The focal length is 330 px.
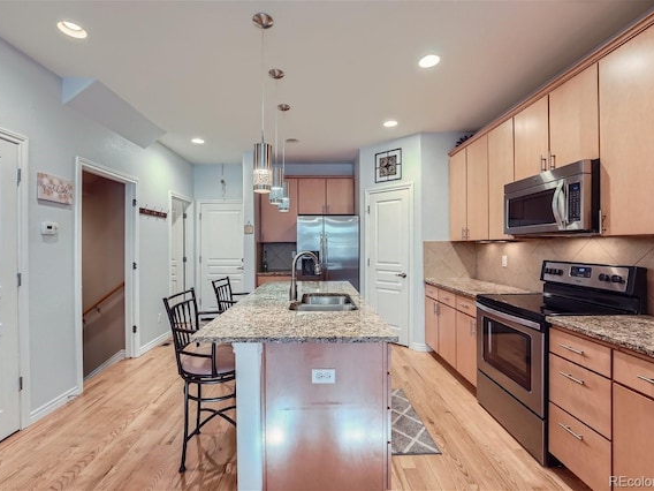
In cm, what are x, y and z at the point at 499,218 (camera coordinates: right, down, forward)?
(149, -23, 296)

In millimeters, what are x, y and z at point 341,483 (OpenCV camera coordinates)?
(67, 1135, 1599)

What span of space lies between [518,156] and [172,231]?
179 inches

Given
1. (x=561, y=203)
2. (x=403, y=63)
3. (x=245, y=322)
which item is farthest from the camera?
(x=403, y=63)

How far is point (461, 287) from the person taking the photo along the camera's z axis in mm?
3192

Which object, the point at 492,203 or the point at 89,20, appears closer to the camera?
the point at 89,20

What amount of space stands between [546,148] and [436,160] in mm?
1707

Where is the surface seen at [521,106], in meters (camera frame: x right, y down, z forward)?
(1.48, -1.06, 2.62)

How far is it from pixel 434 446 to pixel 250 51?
9.40 feet

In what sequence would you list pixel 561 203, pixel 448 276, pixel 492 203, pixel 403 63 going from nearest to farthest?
pixel 561 203, pixel 403 63, pixel 492 203, pixel 448 276

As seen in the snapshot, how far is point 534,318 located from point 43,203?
11.4 ft

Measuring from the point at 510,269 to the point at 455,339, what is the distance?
0.87 meters

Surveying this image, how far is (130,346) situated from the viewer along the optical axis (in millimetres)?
3760

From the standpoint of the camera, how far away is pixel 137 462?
1.95 metres

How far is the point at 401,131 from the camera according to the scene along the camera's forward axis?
397 cm

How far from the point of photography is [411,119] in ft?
11.7

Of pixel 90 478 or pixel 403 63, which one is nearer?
pixel 90 478

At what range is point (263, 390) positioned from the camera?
62.6 inches

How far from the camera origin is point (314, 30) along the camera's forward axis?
2.05 metres

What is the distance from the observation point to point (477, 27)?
2.07 m

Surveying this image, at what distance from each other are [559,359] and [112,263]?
451cm

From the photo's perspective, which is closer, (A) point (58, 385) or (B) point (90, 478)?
(B) point (90, 478)

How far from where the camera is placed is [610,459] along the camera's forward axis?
61.5 inches
